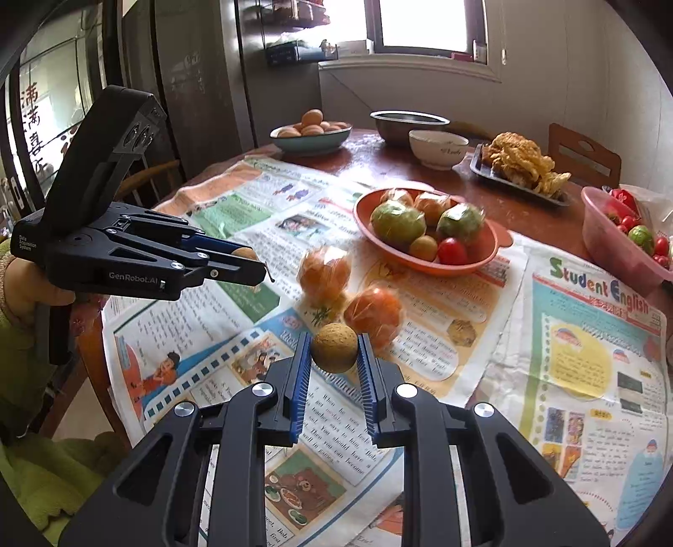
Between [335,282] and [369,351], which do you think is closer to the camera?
[369,351]

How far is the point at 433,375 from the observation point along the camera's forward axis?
0.500 feet

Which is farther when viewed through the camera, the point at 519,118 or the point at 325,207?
the point at 519,118

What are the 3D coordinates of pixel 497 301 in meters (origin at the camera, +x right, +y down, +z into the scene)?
(0.142, 0.021, 0.190)

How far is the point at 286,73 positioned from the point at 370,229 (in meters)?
1.033

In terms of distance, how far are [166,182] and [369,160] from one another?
40.47 inches

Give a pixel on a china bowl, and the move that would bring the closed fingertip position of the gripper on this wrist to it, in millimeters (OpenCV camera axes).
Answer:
(437,147), offset (174, -255, 239)

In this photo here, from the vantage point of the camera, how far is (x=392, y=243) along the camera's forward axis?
23.4 centimetres

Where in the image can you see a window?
[420, 25]

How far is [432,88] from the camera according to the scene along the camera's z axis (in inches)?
35.90

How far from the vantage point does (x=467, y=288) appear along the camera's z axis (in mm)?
205

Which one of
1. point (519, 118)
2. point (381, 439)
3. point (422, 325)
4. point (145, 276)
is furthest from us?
point (519, 118)

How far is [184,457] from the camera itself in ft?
0.143

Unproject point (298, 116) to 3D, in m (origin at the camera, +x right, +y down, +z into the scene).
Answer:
(-0.159, -0.749, 1.023)

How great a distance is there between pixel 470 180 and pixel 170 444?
0.489 metres

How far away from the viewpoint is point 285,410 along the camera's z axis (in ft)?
0.230

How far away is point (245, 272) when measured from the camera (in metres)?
0.169

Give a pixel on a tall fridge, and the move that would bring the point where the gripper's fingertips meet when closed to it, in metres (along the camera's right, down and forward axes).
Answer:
(202, 75), offset (-0.493, -0.794, 0.521)

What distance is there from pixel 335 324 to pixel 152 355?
16.8 centimetres

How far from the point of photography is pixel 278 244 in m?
0.265

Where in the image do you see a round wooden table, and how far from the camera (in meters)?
(358, 162), 0.453 meters
